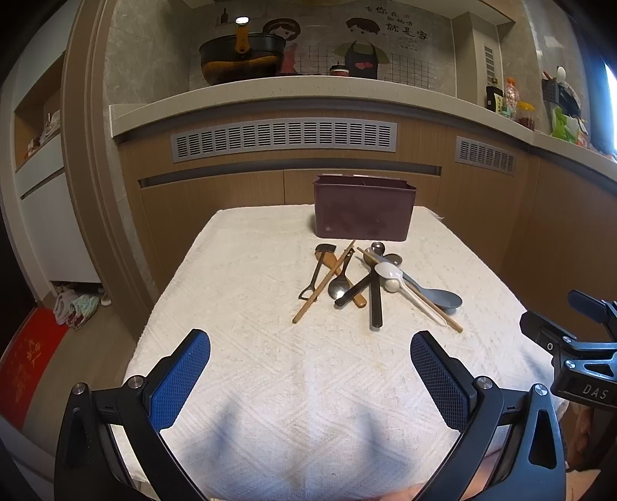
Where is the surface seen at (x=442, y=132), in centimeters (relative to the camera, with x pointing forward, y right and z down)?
(50.5, 36.2, -34.9)

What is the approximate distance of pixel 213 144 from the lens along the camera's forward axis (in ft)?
1.69

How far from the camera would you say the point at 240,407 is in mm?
174

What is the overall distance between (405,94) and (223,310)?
59.8cm

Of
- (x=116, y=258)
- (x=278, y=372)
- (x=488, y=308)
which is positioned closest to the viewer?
(x=278, y=372)

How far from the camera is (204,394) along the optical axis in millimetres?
180

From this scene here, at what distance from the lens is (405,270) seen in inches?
13.78

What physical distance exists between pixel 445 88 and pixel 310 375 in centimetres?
138.6

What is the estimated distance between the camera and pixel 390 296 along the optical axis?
30.0cm

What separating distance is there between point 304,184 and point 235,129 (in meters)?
0.23

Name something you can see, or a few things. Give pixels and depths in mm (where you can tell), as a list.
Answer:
- dark maroon utensil holder (364,212): 405 mm
- black pot (241,58)
- white cloth-covered table (250,365): 214 mm
- counter (269,93): 437 mm
- metal spoon (339,287): 313 mm
- grey-blue spoon (447,298): 271 mm

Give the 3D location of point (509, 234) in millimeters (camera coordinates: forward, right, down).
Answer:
(671, 770, -103)

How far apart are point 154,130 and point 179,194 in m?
0.21

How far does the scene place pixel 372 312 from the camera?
0.860 ft

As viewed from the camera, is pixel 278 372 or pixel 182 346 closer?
pixel 182 346

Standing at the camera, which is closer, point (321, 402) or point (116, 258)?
point (321, 402)

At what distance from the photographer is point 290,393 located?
0.622 ft

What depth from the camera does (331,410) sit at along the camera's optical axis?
0.571 ft
